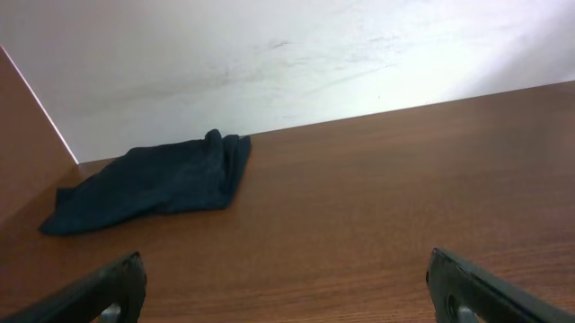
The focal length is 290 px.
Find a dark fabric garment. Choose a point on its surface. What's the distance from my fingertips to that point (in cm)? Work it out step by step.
Where the fingertips would meet: at (286, 265), depth ≈ 9.5 cm
Dark fabric garment: at (176, 178), depth ≈ 47.1 cm
Forward = object depth - fingertip depth = 47.1 - 9.5 = 37.6 cm
Right of the fingertips ≈ -18.1 cm
Down from the fingertips ≈ -0.8 cm
Total distance = √(forward² + right² + down²) = √(37.6² + (-18.1)² + (-0.8)²) = 41.7 cm
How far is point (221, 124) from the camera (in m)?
0.642
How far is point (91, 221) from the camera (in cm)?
43.6
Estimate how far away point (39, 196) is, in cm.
59.2
